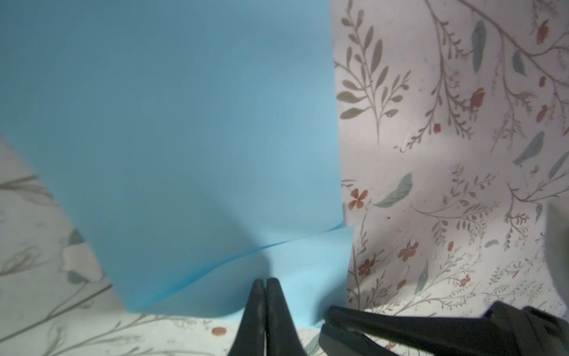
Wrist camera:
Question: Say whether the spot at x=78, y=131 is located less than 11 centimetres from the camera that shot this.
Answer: yes

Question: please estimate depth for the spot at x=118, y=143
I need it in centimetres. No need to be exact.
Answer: about 6 centimetres

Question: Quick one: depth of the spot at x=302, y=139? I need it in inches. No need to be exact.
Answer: about 3 inches

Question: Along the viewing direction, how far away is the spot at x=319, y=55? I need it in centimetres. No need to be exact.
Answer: about 8 centimetres

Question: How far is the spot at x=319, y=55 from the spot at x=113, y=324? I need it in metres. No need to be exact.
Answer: about 0.13 metres

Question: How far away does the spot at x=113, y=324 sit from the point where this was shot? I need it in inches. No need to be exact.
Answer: about 3 inches

